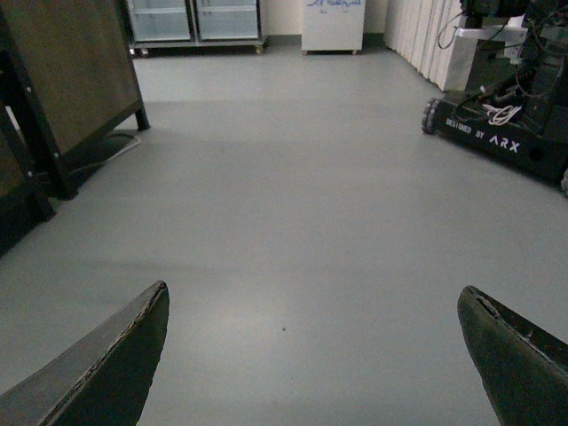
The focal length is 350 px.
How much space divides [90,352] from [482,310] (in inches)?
3.60

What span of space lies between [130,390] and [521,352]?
0.286 ft

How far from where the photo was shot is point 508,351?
0.263ft

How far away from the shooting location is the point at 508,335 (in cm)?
8.0

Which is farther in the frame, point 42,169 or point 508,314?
point 42,169

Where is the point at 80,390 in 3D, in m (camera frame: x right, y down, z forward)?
(-0.037, 0.031, 0.063)

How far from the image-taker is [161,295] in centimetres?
9.3

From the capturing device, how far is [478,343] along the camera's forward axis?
90mm

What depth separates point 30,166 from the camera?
97.4 cm

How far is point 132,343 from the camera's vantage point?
7.9 cm

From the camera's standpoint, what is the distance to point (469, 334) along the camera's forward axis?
0.10m

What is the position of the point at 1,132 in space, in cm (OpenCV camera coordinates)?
(-72.2, -21.6, 89.3)

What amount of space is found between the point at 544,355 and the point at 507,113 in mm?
1354

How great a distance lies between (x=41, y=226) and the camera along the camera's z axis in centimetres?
100.4
